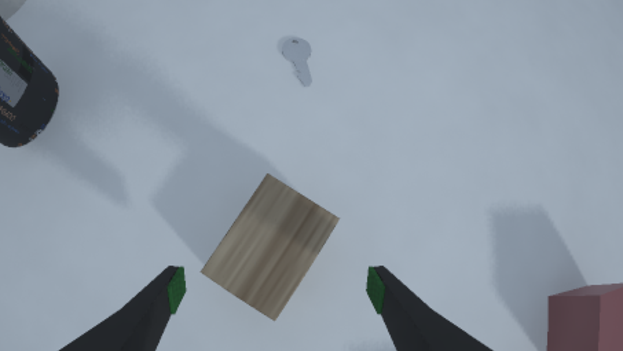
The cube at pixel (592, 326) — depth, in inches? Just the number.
6
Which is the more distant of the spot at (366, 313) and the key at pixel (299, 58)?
key at pixel (299, 58)
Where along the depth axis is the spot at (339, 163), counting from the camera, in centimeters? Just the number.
21
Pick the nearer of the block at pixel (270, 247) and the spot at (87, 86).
block at pixel (270, 247)
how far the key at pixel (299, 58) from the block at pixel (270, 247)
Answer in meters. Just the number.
0.13
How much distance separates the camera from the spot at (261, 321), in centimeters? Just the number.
18
